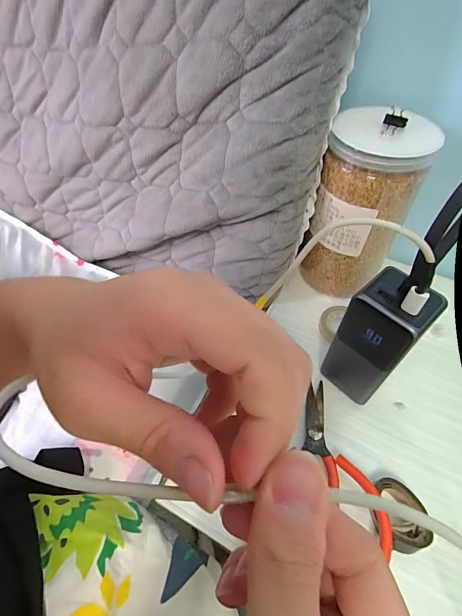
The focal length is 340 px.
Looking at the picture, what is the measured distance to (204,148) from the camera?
324 mm

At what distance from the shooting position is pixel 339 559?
0.11 m

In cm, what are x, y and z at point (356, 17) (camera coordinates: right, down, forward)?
(9.2, -21.3, 24.6)

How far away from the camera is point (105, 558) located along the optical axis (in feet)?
0.93

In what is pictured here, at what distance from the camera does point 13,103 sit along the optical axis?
1.370ft

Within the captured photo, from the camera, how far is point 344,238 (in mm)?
349

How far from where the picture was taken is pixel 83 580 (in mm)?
273

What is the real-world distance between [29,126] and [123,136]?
0.538ft

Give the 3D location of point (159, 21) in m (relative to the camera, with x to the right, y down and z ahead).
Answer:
(-0.058, -0.232, 0.271)

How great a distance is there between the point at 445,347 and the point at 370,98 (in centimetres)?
28.3

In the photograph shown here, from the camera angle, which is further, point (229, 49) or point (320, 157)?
point (320, 157)

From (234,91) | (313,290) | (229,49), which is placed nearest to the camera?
(229,49)

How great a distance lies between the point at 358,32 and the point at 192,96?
14.0 cm

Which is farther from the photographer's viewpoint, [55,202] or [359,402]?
[55,202]

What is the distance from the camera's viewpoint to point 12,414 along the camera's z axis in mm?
396

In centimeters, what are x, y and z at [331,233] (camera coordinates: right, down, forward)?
(10.5, -7.9, 35.3)

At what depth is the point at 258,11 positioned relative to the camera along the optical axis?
0.789 ft

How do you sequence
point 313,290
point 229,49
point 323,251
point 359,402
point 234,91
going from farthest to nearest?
point 313,290 > point 323,251 > point 359,402 > point 234,91 > point 229,49

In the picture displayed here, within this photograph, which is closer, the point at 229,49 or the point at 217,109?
the point at 229,49

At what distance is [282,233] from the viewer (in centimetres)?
34.5

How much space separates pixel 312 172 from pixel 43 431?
15.46 inches

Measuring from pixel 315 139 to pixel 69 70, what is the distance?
0.27 m

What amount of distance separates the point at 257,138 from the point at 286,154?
0.03 m
